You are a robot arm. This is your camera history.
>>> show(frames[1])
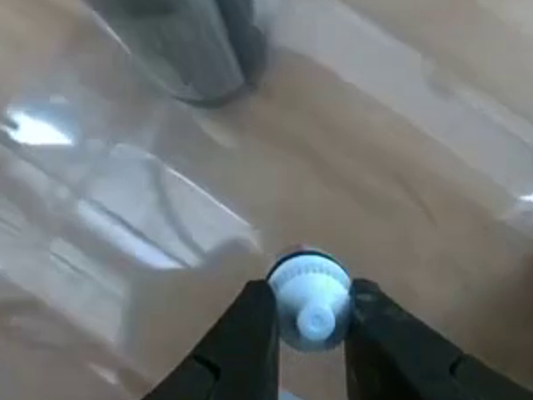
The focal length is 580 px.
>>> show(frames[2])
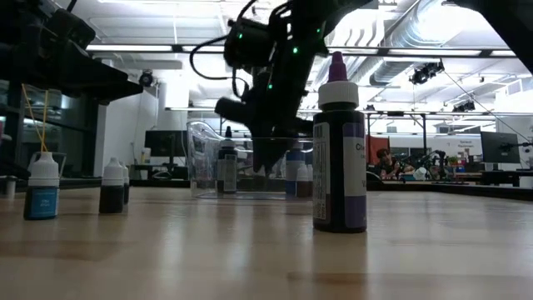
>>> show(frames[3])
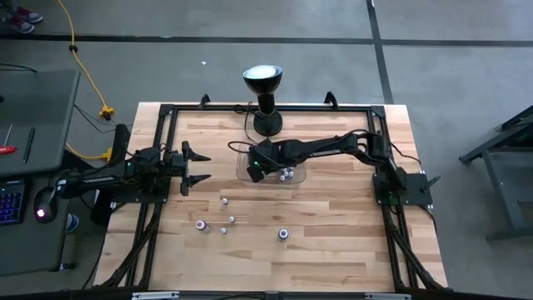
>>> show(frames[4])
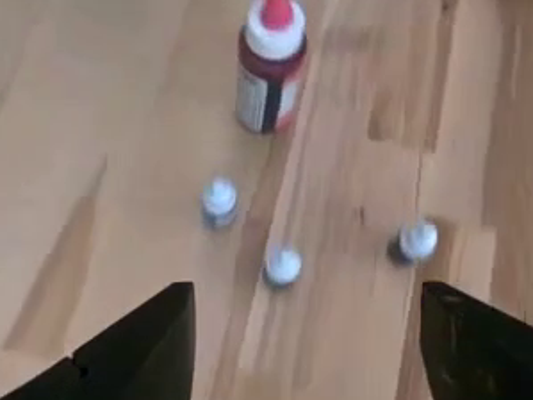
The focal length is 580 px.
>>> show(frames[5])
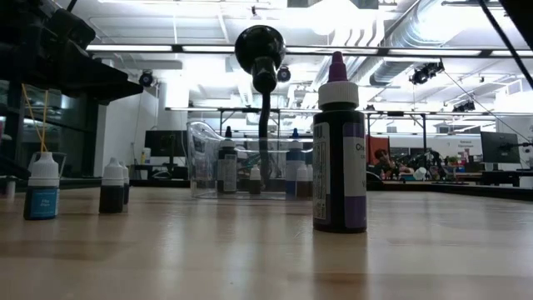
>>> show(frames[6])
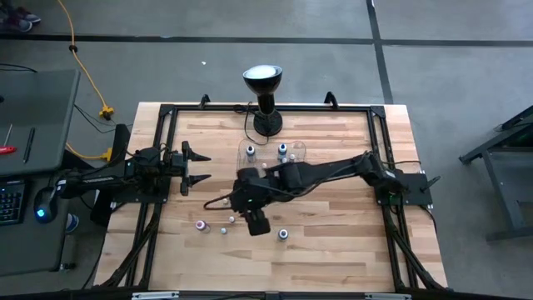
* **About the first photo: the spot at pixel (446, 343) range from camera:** 7.8 cm.
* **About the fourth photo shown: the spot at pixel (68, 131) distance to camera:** 34.2 cm.
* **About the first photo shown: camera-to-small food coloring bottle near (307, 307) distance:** 10.4 cm.
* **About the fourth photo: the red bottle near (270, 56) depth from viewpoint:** 27.2 cm.
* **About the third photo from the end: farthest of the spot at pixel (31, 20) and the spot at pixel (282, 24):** The spot at pixel (31, 20).
